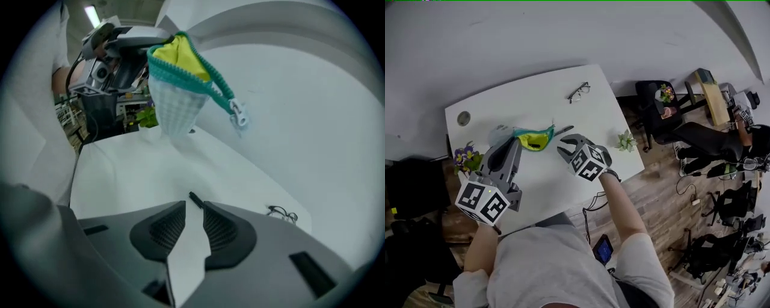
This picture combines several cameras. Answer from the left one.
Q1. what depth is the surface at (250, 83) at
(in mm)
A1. 351

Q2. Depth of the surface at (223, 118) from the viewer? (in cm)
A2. 55.4

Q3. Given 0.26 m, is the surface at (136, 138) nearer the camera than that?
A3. no

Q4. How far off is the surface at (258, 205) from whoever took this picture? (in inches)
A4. 8.2

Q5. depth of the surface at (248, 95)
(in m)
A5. 0.384

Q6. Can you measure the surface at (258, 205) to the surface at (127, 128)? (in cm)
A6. 125.8

